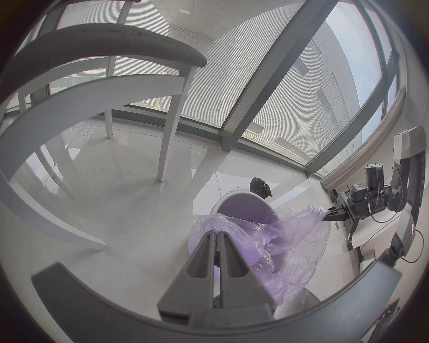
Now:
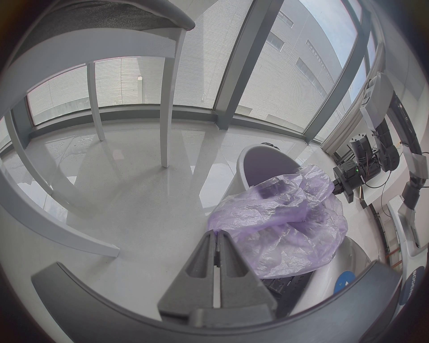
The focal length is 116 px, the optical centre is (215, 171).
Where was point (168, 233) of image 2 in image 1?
[149, 241]
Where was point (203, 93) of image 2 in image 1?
[216, 111]
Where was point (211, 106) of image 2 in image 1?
[219, 126]
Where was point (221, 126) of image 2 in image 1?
[224, 147]
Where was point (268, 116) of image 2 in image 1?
[273, 145]
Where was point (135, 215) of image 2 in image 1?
[124, 218]
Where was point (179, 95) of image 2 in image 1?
[193, 111]
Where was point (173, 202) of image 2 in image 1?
[160, 215]
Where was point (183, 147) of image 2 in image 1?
[181, 163]
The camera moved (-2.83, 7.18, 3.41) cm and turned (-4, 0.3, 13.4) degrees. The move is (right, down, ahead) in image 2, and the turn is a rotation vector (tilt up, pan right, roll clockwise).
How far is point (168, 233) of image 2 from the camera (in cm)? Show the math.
Match in image 1: (149, 241)
Lens distortion: too large to triangulate
Estimated depth ≈ 28.1 cm
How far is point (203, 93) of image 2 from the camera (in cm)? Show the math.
Match in image 1: (216, 111)
Lens distortion: too large to triangulate
Estimated depth ≈ 65.4 cm
